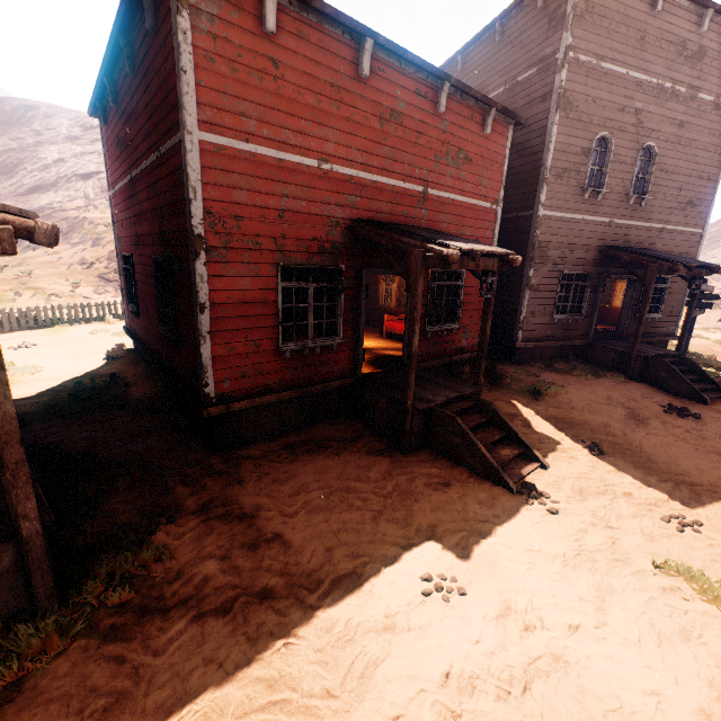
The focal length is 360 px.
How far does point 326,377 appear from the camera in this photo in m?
7.40

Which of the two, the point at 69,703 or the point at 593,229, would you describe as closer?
the point at 69,703

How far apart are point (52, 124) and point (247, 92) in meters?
65.9

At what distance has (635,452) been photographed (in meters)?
7.10

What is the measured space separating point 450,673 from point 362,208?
6.88m

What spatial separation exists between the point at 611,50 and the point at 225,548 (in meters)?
15.2

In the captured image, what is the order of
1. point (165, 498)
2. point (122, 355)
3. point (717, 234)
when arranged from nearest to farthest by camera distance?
point (165, 498), point (122, 355), point (717, 234)

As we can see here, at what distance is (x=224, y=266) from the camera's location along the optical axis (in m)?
5.61

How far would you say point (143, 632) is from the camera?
3.34m

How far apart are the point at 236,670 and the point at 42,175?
5715 centimetres

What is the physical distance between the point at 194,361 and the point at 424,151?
248 inches

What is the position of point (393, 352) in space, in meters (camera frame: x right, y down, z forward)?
(0.95, -0.24, 10.30)

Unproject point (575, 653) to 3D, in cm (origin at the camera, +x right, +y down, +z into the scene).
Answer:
(198, 271, 332)

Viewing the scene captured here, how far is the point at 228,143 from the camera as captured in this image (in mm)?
5219

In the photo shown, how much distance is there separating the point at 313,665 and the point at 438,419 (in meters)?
4.19

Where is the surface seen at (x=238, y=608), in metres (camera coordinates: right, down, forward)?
(-1.22, 2.47, 3.59)

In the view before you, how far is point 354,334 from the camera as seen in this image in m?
7.61

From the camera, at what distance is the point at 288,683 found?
9.80ft

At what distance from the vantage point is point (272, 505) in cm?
509

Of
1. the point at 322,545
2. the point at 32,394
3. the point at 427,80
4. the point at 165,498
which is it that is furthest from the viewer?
the point at 32,394

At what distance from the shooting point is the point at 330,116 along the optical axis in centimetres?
614

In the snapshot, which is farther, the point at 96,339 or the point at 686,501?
the point at 96,339

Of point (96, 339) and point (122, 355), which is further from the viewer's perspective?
point (96, 339)
